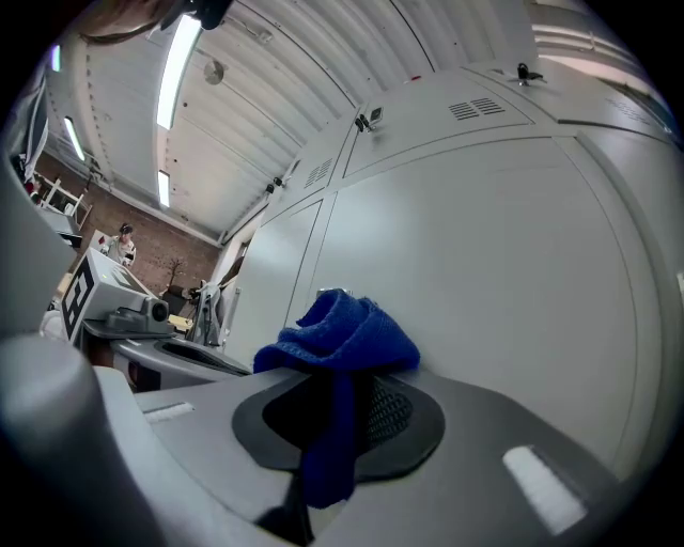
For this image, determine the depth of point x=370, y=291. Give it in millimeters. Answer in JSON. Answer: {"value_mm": 126}
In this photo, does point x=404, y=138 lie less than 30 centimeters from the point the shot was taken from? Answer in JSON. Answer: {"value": true}
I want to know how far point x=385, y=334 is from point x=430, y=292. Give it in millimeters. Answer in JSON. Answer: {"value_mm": 42}
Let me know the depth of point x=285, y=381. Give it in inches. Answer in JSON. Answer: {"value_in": 2.6}
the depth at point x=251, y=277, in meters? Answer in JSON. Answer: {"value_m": 0.302}
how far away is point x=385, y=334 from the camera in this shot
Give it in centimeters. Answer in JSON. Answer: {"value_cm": 8.5}
